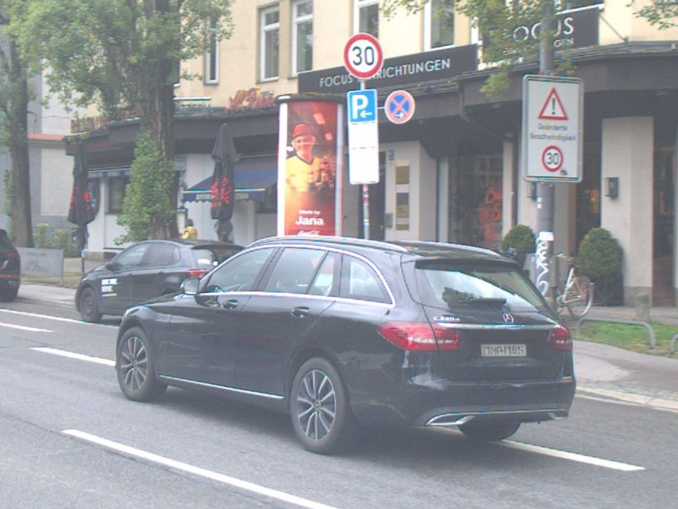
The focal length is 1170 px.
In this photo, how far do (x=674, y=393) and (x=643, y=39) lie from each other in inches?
496

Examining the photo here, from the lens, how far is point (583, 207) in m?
29.5

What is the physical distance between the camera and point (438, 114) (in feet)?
91.9

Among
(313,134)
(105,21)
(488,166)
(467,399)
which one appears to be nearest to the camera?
(467,399)

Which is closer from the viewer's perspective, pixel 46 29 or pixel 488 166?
pixel 46 29

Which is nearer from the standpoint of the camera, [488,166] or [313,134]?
[313,134]

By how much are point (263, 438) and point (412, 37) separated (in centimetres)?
2289

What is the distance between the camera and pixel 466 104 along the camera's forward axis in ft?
82.9

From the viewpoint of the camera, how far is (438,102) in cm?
2805

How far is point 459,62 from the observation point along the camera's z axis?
2764 cm

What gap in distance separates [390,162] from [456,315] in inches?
943

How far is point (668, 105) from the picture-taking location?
23.1 meters

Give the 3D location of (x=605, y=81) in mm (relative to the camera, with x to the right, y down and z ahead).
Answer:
(4985, -3098, 22376)

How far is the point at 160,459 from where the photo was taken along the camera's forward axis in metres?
7.72

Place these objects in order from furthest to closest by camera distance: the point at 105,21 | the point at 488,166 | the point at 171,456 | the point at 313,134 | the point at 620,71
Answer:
1. the point at 488,166
2. the point at 105,21
3. the point at 313,134
4. the point at 620,71
5. the point at 171,456

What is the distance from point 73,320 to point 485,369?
14.6 m

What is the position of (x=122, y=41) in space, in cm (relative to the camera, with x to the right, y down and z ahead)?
(-515, -484, 2754)

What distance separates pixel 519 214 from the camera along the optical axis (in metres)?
27.3

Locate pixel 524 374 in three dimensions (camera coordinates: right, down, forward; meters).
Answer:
(1.16, 0.71, 7.51)

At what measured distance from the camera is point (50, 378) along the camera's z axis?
1188 cm

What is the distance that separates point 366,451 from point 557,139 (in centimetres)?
1197

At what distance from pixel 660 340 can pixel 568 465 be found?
32.6 feet

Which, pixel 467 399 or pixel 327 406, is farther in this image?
pixel 327 406
